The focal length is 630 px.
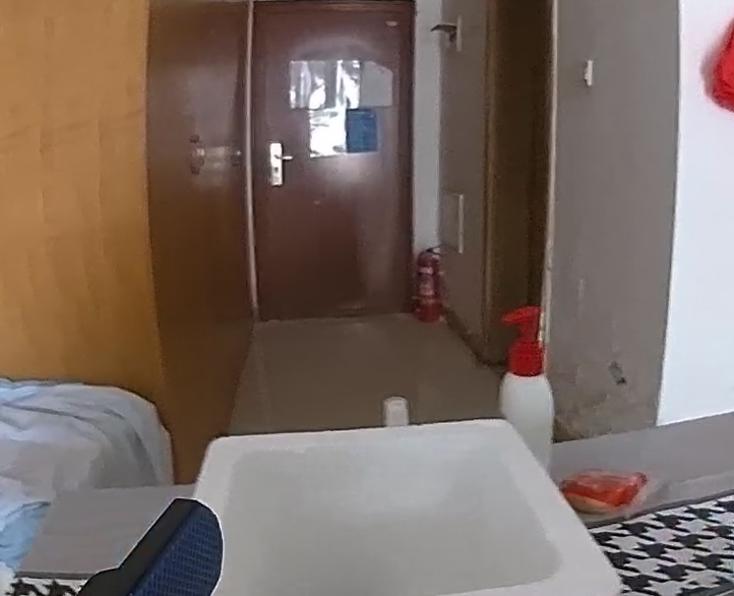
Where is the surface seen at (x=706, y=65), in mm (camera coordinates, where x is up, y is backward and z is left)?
(596, -1318, -820)

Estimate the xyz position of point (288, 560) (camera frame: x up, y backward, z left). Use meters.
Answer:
(-0.158, -0.356, 0.052)

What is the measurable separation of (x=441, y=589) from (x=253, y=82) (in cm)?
372.6

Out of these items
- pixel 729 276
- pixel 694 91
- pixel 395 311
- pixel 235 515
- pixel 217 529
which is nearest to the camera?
pixel 217 529

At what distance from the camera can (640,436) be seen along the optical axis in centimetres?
65.8

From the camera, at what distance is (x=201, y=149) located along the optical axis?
2.128 meters

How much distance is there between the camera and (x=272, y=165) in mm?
3816

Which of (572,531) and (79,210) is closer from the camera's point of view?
(572,531)

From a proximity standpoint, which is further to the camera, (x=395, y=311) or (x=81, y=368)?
(x=395, y=311)

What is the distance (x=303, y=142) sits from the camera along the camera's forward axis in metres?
3.804

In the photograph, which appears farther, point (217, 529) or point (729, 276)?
point (729, 276)

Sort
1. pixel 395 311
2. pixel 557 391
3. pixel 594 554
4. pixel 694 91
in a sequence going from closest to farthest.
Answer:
pixel 594 554, pixel 694 91, pixel 557 391, pixel 395 311

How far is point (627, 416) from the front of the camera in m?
1.689

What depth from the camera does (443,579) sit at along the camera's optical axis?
0.364 metres

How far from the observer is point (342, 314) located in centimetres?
406.9

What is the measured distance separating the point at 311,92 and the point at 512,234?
1662 mm

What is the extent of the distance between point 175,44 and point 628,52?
49.79 inches

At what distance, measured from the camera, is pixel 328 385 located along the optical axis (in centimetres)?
290.7

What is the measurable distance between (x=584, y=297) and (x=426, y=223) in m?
2.116

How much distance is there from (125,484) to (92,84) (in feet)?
2.895

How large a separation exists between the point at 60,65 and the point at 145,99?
0.239 metres

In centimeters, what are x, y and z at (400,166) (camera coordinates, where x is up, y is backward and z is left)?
(83.1, -390.4, -19.6)

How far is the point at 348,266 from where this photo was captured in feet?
13.122
